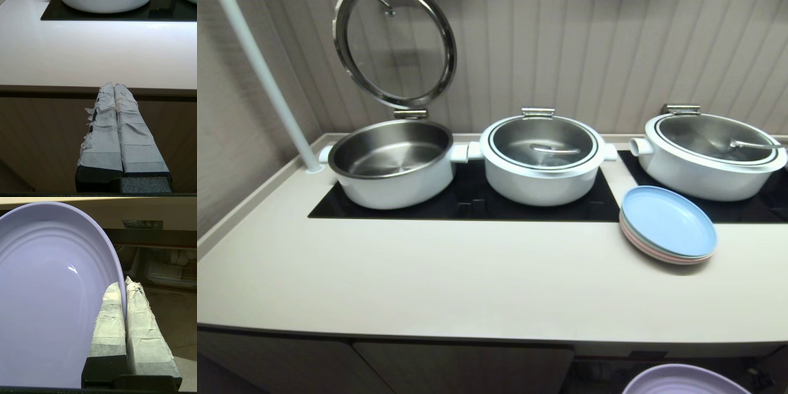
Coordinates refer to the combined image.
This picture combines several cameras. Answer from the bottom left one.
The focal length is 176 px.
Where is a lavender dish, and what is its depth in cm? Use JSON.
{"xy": [26, 306], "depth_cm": 17.9}
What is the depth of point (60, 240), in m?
0.170
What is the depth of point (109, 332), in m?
0.087
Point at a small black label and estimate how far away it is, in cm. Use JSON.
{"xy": [142, 224], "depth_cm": 27.7}
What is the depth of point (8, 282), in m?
0.187
